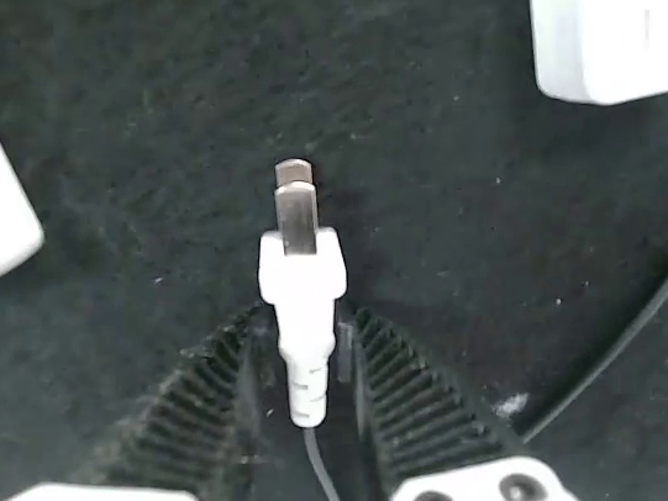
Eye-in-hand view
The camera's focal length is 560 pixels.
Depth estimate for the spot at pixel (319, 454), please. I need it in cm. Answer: 13.4
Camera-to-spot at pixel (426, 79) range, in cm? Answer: 10.0
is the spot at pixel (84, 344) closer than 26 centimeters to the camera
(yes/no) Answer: yes
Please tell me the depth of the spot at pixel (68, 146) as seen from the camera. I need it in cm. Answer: 9.9
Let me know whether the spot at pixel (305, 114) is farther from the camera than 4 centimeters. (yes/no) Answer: yes
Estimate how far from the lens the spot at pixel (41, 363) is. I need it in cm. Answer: 11.7
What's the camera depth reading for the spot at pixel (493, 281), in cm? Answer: 11.9
